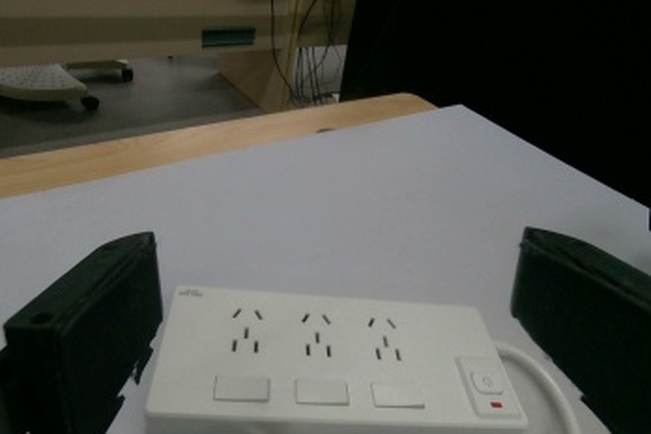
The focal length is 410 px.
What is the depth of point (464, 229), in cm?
40.1
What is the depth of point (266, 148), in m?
0.462
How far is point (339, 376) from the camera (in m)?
0.234
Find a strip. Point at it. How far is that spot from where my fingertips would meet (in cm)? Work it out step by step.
Where the fingertips would meet: at (328, 251), depth: about 11.4 cm
Strip: at (328, 365), depth: about 23.8 cm
Forward = object depth - fingertip depth = 23.8 - 11.4 = 12.4 cm
Right of the fingertips: about 1.0 cm
Down from the fingertips: about 7.5 cm
Total distance = sqrt(forward^2 + right^2 + down^2) = sqrt(12.4^2 + 1.0^2 + 7.5^2) = 14.5 cm
